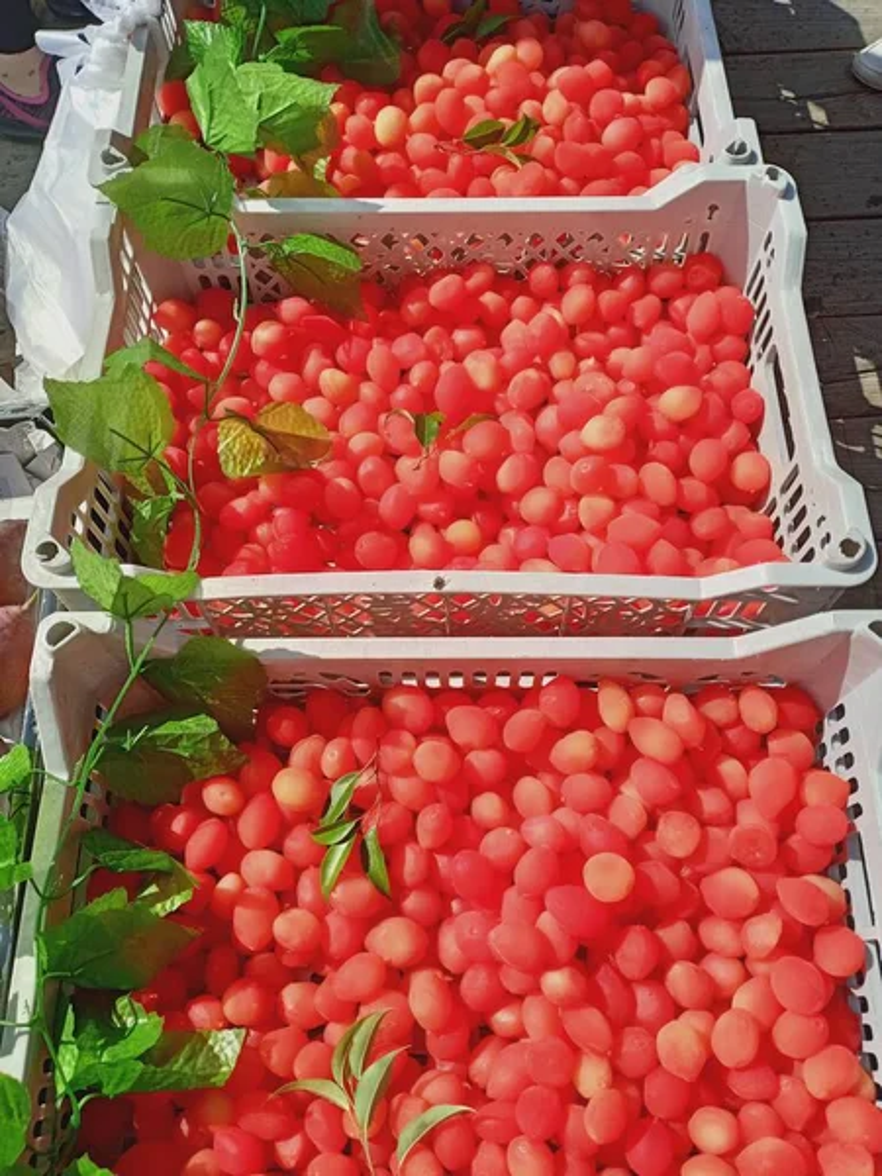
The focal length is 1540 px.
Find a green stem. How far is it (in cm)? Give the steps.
Position in the image: (210, 398)
Opposite edges: (191, 567), (238, 230)
Apparent span = sqrt((238 - 191)^2 + (567 - 230)^2) = 340 px
True span ≈ 24.9 cm
Depth = focal length * true span / apparent span = 1540 * 24.9 / 340 = 112.8 cm
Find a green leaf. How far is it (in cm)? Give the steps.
Position in the image: (142, 1053)
Opposite edges: (59, 1049), (236, 1057)
Apparent span = sqrt((236 - 59)^2 + (1057 - 1049)^2) = 177 px
True span ≈ 10.5 cm
Depth = focal length * true span / apparent span = 1540 * 10.5 / 177 = 91.4 cm
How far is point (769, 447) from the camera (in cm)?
114.6
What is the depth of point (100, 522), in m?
1.10
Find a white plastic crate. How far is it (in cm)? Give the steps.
Position in the image: (526, 600)
Opposite edges: (38, 494), (820, 389)
Apparent span = sqrt((820 - 38)^2 + (494 - 389)^2) = 789 px
True span ≈ 55.3 cm
Depth = focal length * true span / apparent span = 1540 * 55.3 / 789 = 107.9 cm
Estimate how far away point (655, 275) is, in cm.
121.4
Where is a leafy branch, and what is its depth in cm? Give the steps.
Position in the image: (369, 1088)
Opposite edges: (332, 1055), (424, 1135)
Apparent span = sqrt((424 - 332)^2 + (1135 - 1055)^2) = 122 px
True span ≈ 7.2 cm
Depth = focal length * true span / apparent span = 1540 * 7.2 / 122 = 90.9 cm
